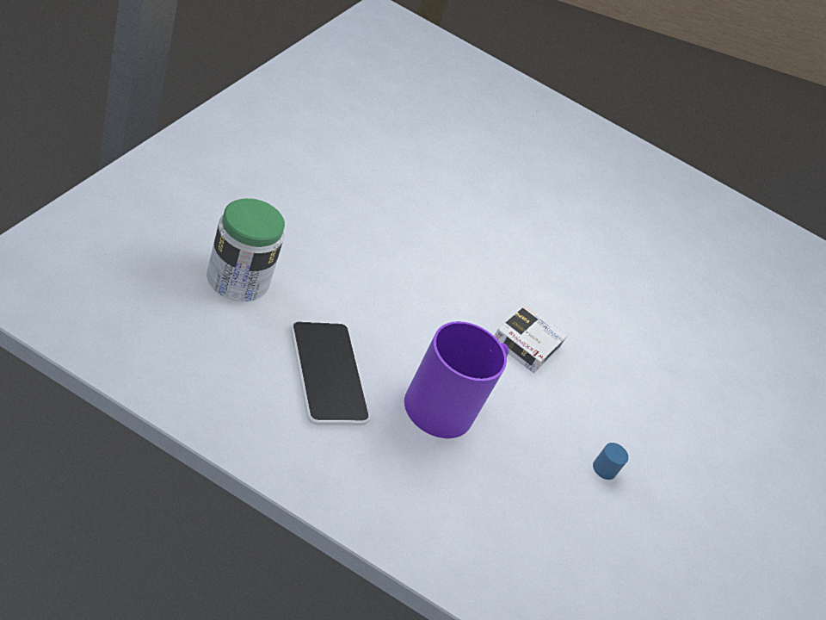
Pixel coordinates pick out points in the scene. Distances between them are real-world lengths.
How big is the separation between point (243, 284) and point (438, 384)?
0.895 feet

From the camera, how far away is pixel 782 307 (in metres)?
1.583

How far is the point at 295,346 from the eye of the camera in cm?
117.4

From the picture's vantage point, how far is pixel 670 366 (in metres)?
1.387

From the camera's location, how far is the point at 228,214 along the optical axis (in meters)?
1.144

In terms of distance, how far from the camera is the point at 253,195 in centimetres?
135.6

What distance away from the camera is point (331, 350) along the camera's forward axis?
118.7 centimetres

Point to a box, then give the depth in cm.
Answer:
[530,338], 129.3 cm

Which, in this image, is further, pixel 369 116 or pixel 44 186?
pixel 44 186

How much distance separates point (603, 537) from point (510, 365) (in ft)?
0.862

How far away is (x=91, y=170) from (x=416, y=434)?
1.821m

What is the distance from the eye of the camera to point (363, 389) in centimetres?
116.1

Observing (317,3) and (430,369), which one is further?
(317,3)

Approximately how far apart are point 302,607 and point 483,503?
97.5cm

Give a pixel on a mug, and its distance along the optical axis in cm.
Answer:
(449,391), 110.1 cm

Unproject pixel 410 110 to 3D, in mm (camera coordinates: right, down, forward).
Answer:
(-4, -338, 1638)

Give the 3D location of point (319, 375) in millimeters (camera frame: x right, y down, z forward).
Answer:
(-111, 79, 1152)

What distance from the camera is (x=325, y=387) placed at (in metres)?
1.143
